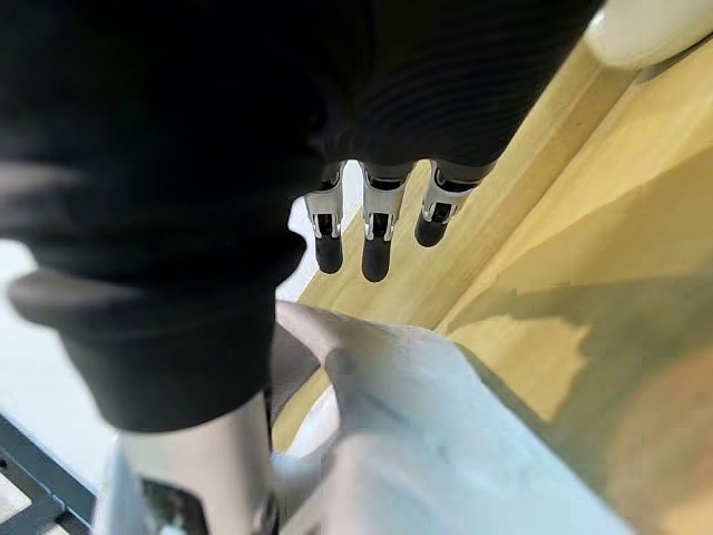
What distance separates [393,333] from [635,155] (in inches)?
3.46

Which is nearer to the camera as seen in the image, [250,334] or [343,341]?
[250,334]

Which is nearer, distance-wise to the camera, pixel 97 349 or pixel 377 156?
pixel 97 349

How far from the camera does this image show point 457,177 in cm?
9.5

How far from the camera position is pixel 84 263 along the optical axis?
0.139ft

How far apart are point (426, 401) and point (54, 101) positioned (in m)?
0.077

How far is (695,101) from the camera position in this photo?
85 millimetres

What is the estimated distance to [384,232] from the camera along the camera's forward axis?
0.475ft

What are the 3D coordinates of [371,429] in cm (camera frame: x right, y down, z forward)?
(0.5, 3.1, 7.0)

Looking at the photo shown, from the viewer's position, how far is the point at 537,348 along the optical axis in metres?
0.079

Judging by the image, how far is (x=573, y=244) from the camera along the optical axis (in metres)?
0.098

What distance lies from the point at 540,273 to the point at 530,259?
0.023 m

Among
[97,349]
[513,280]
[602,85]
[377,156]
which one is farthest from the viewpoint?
[602,85]

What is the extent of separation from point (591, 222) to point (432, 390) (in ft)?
0.226

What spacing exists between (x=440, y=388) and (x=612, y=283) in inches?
1.64

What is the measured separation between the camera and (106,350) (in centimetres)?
4.6

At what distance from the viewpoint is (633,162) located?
97mm

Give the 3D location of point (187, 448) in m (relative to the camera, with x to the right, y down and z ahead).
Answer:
(-0.026, 0.027, 0.055)

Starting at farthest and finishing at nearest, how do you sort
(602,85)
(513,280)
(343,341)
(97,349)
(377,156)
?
(602,85), (513,280), (343,341), (377,156), (97,349)

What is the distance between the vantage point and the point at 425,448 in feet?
0.216

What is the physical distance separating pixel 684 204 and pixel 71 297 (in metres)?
0.101

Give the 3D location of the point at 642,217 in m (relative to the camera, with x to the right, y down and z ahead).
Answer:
(0.064, -0.014, 0.074)

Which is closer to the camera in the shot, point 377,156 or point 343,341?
point 377,156
